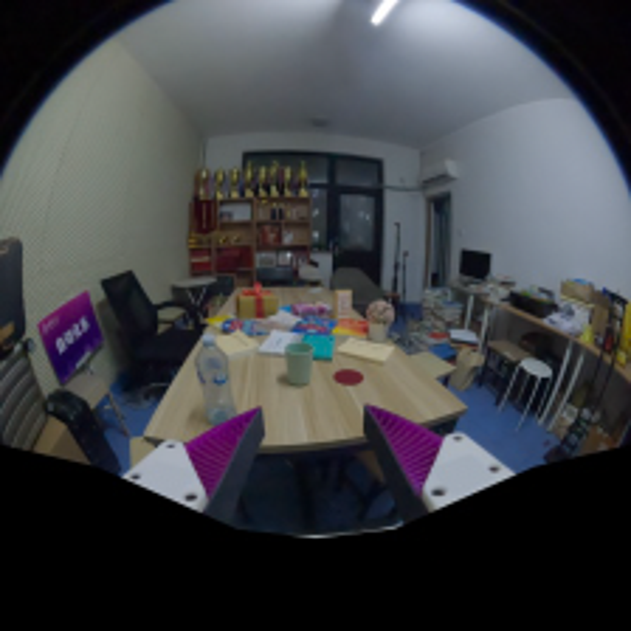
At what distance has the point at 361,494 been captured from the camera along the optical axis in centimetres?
94.8

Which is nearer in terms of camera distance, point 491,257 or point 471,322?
point 491,257

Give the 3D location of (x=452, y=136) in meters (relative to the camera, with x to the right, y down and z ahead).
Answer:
(2.051, -2.696, 2.518)

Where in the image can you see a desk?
(536, 316)

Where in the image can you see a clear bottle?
[215,376]

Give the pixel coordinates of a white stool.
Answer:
[533,370]

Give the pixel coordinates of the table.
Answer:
[269,418]

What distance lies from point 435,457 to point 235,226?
3.94 meters

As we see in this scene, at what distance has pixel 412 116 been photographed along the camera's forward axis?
2.37m

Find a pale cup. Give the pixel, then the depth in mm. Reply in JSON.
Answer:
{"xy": [297, 361], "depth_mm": 665}

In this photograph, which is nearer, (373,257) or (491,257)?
(491,257)

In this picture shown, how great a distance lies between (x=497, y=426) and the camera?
132.7cm

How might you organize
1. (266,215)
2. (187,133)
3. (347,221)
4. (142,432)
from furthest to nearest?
(347,221) > (266,215) > (187,133) > (142,432)

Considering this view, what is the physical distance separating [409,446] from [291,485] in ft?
4.08

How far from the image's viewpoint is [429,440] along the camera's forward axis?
0.10 m

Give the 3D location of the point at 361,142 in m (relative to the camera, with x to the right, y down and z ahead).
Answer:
(0.790, -3.025, 3.499)

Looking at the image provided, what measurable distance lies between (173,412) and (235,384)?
0.22m

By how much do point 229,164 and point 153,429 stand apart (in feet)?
13.56

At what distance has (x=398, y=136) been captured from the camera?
317.4cm

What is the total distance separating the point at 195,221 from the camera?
324.5cm

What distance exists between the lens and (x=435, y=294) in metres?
2.63

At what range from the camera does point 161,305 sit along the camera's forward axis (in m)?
1.75
